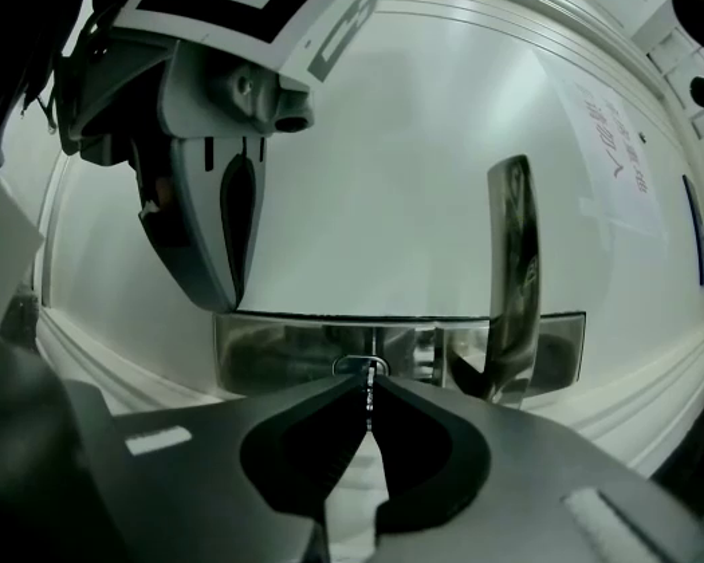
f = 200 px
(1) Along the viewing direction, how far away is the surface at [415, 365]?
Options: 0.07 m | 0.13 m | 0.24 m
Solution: 0.13 m
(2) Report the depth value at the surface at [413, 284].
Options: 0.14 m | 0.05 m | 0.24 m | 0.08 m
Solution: 0.14 m
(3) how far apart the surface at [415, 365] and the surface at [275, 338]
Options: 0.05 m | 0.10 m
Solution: 0.10 m
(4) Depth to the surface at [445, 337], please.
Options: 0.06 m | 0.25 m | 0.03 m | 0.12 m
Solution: 0.12 m
